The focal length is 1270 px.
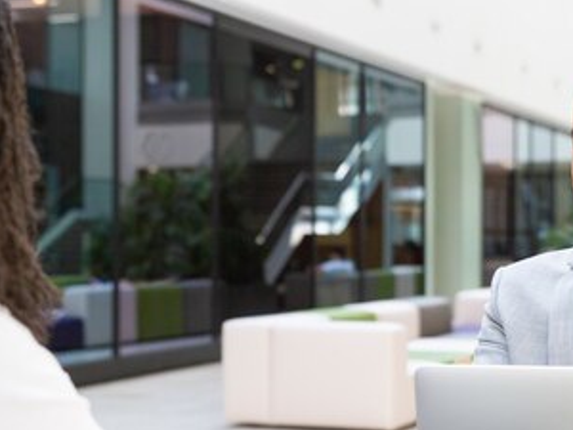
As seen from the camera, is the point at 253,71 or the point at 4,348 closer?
the point at 4,348

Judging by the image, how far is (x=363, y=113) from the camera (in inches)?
560

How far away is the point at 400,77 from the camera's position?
49.4 ft

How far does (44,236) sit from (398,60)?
603 centimetres

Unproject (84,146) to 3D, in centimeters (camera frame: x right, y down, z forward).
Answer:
(-148, -51, 934)

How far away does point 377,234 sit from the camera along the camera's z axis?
14.7 m

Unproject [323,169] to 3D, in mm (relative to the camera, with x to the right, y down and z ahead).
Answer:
(393, -483, 13420)

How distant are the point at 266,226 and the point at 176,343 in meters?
1.94

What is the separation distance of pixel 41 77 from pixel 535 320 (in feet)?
23.0

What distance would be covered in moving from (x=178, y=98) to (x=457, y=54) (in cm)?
557

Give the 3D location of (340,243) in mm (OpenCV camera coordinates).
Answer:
(587, 310, 13676)

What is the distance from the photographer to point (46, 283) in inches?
43.0

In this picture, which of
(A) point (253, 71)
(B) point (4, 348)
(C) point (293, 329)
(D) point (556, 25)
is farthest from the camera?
(D) point (556, 25)

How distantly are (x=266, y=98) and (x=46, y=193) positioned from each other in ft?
12.3

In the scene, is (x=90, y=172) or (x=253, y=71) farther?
(x=253, y=71)

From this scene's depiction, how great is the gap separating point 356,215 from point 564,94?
6870 mm

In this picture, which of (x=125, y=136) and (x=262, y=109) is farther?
(x=262, y=109)

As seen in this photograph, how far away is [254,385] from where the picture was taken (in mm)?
7725

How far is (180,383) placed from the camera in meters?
9.79

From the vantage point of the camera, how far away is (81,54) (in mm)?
9265

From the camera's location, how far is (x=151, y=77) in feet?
33.8

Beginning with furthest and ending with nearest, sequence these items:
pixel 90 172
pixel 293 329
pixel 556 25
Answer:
pixel 556 25 → pixel 90 172 → pixel 293 329

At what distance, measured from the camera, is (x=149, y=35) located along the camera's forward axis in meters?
10.2
